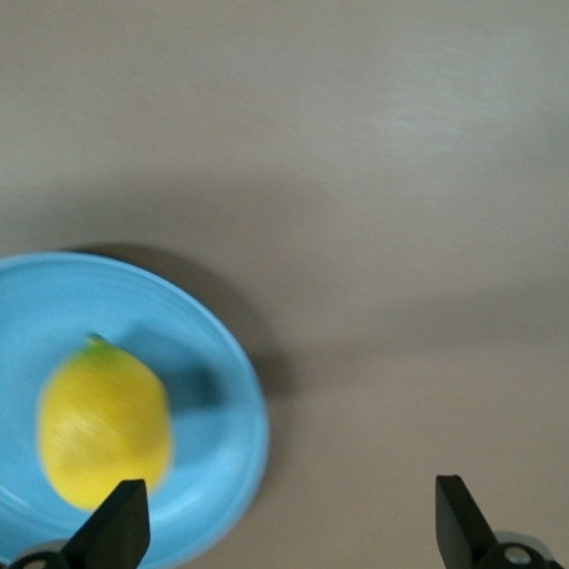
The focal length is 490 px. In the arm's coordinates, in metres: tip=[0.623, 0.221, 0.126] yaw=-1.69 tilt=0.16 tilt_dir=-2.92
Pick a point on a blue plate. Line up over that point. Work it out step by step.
Blue plate: at (0, 325)
Where the gripper would land: (293, 350)
Error right in the image ~ -0.157 m
Error up in the image ~ 0.024 m
Image right, in the arm's axes = (cos(yaw), sin(yaw)) = (cos(-1.69), sin(-1.69)) = (-0.119, -0.993)
Image up, in the arm's axes = (-sin(yaw), cos(yaw)) = (0.993, -0.119)
Move = error right * image right + error up * image up = -0.157 * (-0.119, -0.993) + 0.024 * (0.993, -0.119) = (0.043, 0.153) m
New position = tip + move = (0.623, 0.221) + (0.043, 0.153) = (0.666, 0.374) m
Length of the move = sqrt(0.043**2 + 0.153**2) = 0.159 m
Lined up before the move (within 0.02 m)? 0.159 >= 0.02, so no
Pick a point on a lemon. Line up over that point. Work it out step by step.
Lemon: at (104, 422)
Where the gripper would land: (293, 350)
Error right in the image ~ -0.091 m
Error up in the image ~ -0.013 m
Image right, in the arm's axes = (cos(yaw), sin(yaw)) = (cos(-1.69), sin(-1.69)) = (-0.119, -0.993)
Image up, in the arm's axes = (-sin(yaw), cos(yaw)) = (0.993, -0.119)
Move = error right * image right + error up * image up = -0.091 * (-0.119, -0.993) + (-0.013) * (0.993, -0.119) = (-0.002, 0.092) m
New position = tip + move = (0.623, 0.221) + (-0.002, 0.092) = (0.621, 0.313) m
Length of the move = sqrt((-0.002)**2 + 0.092**2) = 0.092 m
Lined up before the move (within 0.02 m)? 0.092 >= 0.02, so no
